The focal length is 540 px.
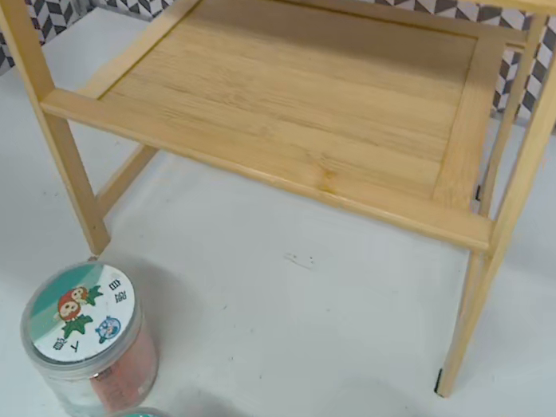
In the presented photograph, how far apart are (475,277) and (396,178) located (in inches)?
2.96

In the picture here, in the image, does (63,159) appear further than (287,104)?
Yes

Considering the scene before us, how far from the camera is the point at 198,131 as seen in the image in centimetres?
36.6

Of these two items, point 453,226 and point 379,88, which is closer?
point 453,226

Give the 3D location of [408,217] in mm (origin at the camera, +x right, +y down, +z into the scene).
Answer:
(76, 3, 322)

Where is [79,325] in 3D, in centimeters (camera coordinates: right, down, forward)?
(-13.8, 7.5, 37.4)

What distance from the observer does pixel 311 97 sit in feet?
1.304

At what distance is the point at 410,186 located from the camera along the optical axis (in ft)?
1.111

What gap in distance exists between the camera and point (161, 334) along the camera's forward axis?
18.21 inches

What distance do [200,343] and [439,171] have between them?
23.8 centimetres

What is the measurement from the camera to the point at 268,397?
43.3 centimetres

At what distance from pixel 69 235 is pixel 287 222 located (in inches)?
8.55

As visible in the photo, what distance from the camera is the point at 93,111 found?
37.8 centimetres

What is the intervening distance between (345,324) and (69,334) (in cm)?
22.6

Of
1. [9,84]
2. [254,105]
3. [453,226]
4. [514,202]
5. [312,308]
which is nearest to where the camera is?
[514,202]

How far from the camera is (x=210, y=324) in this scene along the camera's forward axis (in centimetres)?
46.9

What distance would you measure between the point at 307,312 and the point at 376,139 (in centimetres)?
17.4

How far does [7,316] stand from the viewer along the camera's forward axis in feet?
1.538

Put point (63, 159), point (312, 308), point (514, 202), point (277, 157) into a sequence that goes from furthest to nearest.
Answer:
1. point (312, 308)
2. point (63, 159)
3. point (277, 157)
4. point (514, 202)

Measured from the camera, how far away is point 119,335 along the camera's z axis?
0.372m

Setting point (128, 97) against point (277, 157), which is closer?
point (277, 157)

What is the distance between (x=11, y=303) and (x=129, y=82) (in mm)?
222

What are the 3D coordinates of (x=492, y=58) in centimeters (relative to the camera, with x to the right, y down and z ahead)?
(17.1, -11.4, 42.7)
